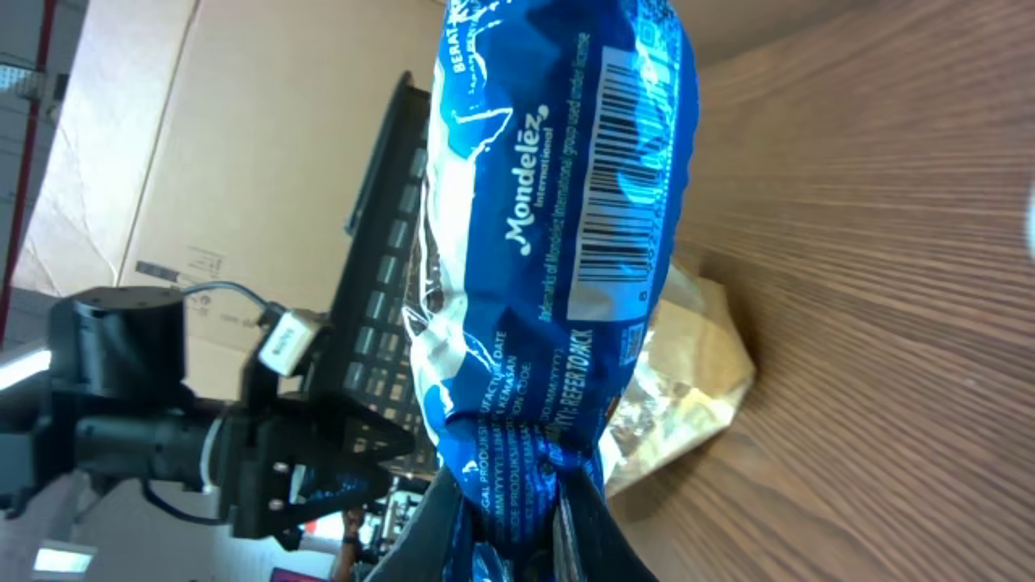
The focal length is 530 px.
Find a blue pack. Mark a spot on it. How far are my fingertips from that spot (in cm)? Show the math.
Where the fingertips would meet: at (511, 481), depth ≈ 9.5 cm
Blue pack: at (557, 243), depth ≈ 7.3 cm
Ahead = object depth - fingertip depth = 7.3 - 9.5 = -2.2 cm
Right of the fingertips ≈ 0.6 cm
Down from the fingertips ≈ -4.1 cm
Total distance = √(ahead² + right² + down²) = √((-2.2)² + 0.6² + (-4.1)²) = 4.7 cm
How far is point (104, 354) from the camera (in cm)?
32.0
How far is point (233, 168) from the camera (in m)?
0.90
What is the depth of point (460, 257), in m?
0.07
